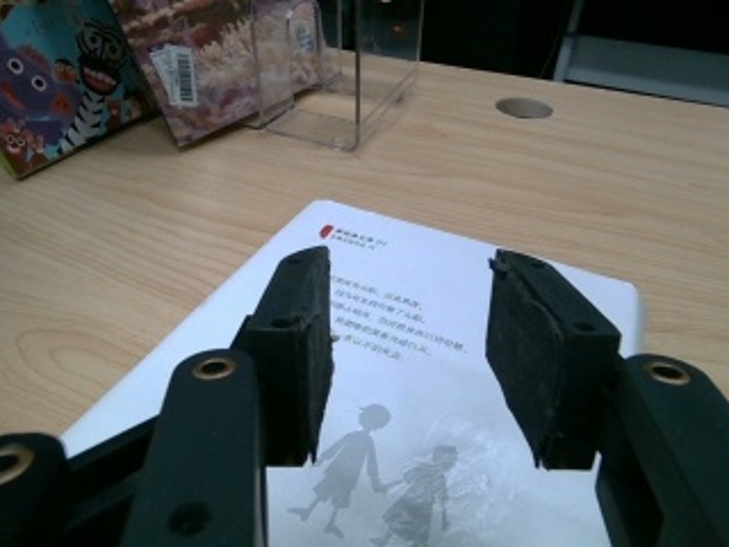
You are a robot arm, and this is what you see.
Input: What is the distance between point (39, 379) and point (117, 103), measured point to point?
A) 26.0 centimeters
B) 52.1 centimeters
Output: A) 26.0 centimeters
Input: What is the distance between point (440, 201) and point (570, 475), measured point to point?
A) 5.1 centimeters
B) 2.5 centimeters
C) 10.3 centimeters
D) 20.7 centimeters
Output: D) 20.7 centimeters
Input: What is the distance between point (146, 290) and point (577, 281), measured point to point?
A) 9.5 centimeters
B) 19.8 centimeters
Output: B) 19.8 centimeters
